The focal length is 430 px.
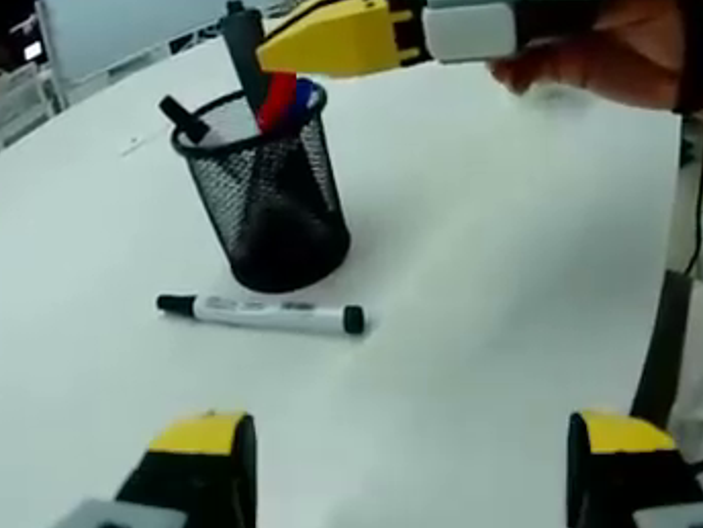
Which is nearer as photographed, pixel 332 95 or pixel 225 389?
pixel 225 389

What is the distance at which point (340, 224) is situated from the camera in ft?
0.846

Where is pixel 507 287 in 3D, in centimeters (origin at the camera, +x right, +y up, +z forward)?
(8.3, -1.4, 21.9)

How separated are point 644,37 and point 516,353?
15.8 centimetres

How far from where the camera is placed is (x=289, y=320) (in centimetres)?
22.2

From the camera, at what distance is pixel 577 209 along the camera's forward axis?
25.1 cm

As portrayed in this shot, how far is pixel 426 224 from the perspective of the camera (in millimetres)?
273

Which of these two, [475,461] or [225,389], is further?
[225,389]

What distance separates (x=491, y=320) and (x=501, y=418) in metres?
0.055

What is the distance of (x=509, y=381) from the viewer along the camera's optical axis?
0.178m

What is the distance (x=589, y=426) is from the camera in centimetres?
9.4

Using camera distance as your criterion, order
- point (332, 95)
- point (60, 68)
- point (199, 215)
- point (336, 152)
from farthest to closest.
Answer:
point (60, 68)
point (332, 95)
point (336, 152)
point (199, 215)

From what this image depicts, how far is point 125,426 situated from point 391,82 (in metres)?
0.456

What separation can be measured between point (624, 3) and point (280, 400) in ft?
0.758

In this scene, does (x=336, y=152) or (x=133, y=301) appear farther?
(x=336, y=152)

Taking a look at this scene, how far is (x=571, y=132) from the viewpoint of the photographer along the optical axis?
0.326 meters

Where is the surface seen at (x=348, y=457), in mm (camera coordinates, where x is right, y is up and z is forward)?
(-3, -82, 170)

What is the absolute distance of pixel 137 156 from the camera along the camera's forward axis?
1.580 feet

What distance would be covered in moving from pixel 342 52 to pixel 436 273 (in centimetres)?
13.6

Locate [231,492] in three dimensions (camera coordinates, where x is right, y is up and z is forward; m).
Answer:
(-0.027, -0.050, 0.083)

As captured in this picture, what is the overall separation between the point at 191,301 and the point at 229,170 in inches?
3.46

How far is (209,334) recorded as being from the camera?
9.40 inches

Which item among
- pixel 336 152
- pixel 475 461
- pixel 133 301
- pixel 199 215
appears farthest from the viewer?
pixel 336 152
